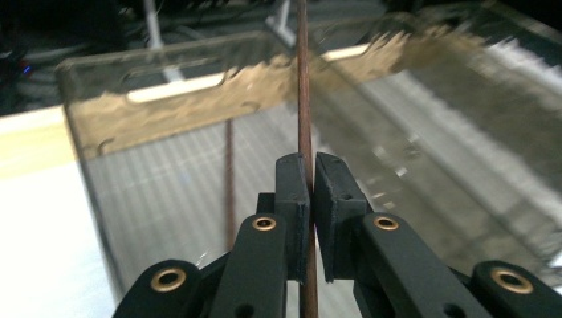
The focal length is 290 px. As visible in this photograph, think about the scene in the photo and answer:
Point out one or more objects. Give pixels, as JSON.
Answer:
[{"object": "thin brown chopstick", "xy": [304, 100]}]

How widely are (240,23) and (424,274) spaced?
1.933 metres

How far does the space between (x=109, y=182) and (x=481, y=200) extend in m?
0.326

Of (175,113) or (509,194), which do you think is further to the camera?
(509,194)

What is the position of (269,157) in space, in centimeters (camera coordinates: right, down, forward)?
(-1.0, -0.2, 26.2)

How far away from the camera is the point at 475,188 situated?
27.8 cm

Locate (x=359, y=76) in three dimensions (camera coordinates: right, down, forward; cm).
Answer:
(9.9, -10.4, 36.1)

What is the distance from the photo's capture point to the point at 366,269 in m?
0.069

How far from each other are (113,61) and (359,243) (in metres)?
0.213

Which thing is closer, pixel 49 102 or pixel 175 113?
pixel 175 113

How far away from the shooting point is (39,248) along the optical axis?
0.608 ft

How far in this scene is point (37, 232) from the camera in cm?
19.2

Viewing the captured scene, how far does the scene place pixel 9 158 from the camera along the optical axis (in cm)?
23.4

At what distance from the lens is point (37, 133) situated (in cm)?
25.4

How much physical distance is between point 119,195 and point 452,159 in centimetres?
31.3

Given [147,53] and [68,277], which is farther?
[147,53]

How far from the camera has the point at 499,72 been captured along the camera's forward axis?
0.950ft

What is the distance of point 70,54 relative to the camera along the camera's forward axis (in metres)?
1.325
